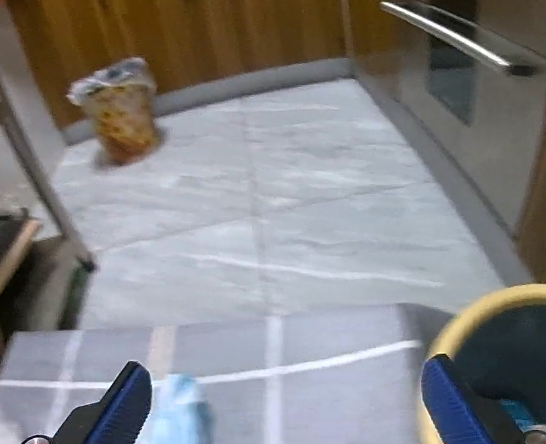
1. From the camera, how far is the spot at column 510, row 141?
53 cm
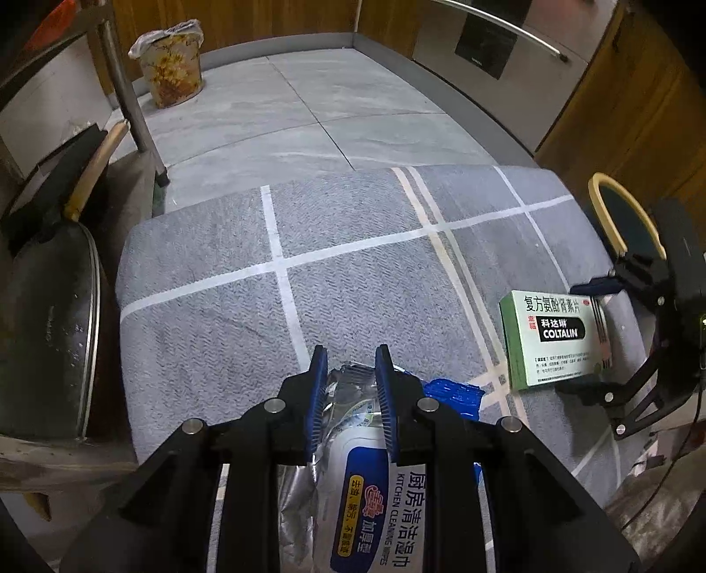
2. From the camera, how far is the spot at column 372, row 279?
18 cm
